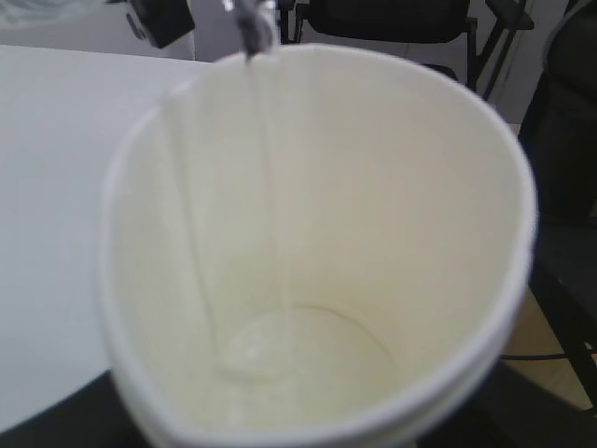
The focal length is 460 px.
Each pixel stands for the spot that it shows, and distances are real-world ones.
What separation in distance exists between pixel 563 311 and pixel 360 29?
1.270 meters

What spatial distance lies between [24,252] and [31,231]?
0.026m

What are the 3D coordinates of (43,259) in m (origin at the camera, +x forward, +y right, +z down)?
(0.358, -0.197, 0.039)

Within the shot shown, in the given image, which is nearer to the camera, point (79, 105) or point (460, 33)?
point (79, 105)

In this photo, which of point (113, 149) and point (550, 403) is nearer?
point (550, 403)

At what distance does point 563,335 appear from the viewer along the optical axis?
358mm

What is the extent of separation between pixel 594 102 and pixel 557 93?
2.9cm

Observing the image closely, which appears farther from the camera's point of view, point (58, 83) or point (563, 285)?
point (58, 83)

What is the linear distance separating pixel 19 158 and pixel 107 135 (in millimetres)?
86

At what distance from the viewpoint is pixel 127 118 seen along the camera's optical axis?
52.8 cm

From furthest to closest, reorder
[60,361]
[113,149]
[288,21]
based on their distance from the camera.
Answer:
[288,21]
[113,149]
[60,361]

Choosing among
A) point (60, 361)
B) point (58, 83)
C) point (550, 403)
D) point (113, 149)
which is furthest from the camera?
point (58, 83)

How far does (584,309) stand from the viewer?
346 millimetres

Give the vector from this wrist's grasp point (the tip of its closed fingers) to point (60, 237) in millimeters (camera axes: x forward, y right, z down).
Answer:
(256, -196, -8)

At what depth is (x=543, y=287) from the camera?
376mm

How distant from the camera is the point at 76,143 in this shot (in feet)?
1.586

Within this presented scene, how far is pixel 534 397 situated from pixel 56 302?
33.0 centimetres

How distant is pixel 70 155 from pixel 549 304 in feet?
1.511

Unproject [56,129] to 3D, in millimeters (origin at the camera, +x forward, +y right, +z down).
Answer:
(503, -263, -86)

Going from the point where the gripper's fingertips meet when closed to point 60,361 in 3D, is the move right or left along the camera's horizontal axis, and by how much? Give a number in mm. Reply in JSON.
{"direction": "left", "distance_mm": 153}

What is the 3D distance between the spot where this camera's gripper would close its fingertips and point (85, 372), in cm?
22.5

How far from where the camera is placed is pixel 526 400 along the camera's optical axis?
7.3cm

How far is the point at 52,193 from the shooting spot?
419mm

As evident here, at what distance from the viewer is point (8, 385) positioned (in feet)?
0.917

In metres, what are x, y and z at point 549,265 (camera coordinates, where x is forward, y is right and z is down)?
(0.376, 0.204, 0.046)

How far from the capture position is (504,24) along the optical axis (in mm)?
1229

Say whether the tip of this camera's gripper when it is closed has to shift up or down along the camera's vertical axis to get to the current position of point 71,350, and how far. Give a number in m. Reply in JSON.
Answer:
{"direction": "down", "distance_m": 0.060}
